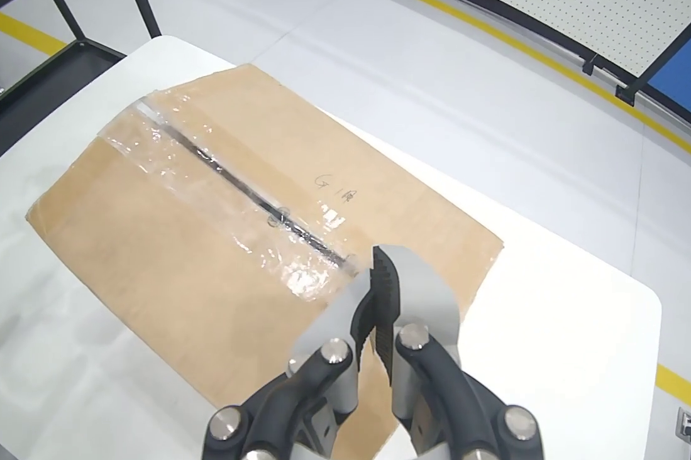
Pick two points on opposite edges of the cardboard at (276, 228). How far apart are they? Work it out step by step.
Physical size ≈ 23.0 cm
Endpoints: (159, 355), (359, 139)
Size in the image = √((359 − 159)² + (355 − 139)²) = 294 px
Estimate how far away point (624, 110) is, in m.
1.814
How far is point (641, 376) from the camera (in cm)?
42.8
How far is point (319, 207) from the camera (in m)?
0.246
